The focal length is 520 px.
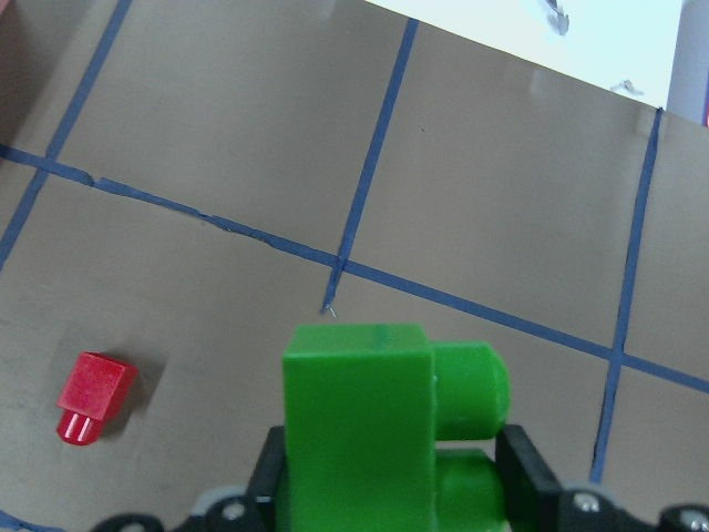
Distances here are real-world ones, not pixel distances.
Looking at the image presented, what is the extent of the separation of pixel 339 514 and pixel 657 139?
1.589 feet

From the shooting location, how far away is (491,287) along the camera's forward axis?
42.5cm

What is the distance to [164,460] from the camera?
362 mm

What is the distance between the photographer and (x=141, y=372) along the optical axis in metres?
0.373

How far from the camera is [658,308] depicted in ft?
1.444

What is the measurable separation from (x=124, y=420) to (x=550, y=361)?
1.071 ft

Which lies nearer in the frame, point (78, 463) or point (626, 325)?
point (78, 463)

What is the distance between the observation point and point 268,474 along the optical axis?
0.410 feet

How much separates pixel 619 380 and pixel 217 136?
0.385 metres

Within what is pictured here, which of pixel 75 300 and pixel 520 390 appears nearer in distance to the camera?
pixel 75 300

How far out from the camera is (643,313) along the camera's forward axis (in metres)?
0.437

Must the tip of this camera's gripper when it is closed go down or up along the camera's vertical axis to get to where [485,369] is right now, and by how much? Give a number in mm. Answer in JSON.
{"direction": "up", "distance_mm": 28}

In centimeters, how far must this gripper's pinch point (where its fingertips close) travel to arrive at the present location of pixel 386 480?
2.9

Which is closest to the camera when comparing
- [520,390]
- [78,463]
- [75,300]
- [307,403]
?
[307,403]

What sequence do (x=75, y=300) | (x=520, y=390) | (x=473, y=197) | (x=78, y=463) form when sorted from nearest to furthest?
1. (x=78, y=463)
2. (x=75, y=300)
3. (x=520, y=390)
4. (x=473, y=197)

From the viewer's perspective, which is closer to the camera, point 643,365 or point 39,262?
point 39,262

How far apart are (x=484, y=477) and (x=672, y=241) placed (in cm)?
40.7

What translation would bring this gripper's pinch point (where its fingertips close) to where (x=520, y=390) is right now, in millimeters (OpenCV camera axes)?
(117, 41, 248)

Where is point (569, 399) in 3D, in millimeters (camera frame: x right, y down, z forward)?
(170, 107, 412)

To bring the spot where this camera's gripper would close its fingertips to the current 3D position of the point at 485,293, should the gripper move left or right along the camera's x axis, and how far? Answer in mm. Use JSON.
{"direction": "right", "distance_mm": 94}

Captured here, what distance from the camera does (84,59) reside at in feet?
1.380

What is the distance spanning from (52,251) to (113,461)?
0.526ft

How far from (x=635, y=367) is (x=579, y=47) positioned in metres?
0.317

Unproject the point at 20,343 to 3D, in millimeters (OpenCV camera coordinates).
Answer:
(-241, 55, 367)

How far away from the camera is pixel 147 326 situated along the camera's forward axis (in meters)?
0.381

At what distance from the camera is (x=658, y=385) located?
42.4 centimetres

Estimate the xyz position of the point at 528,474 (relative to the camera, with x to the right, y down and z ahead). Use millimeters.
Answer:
(41, 50, 123)
